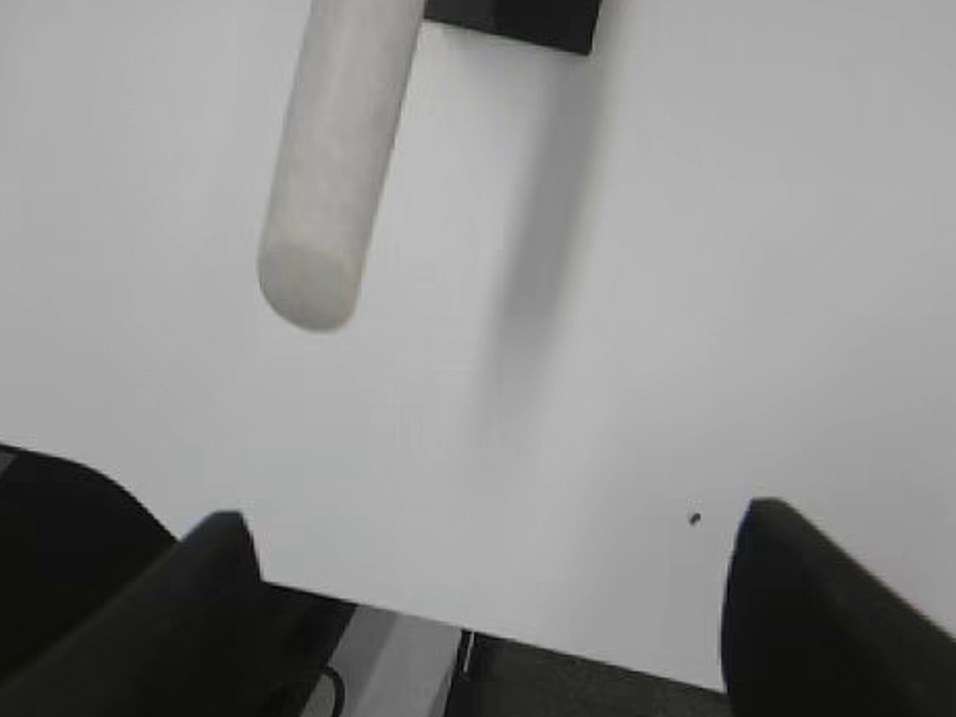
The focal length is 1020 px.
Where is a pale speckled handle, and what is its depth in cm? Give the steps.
Position in the image: (366, 15)
Opposite edges: (289, 104), (395, 127)
Span in pixels = sqrt((395 - 289)**2 + (127 - 104)**2) = 108 px
Physical span ~ 1.8 cm
Distance from the camera = focal length * physical span / span in pixels = 1020 * 1.8 / 108 = 17.0 cm
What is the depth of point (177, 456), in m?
0.334
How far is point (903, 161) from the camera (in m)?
0.316
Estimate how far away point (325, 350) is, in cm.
32.8
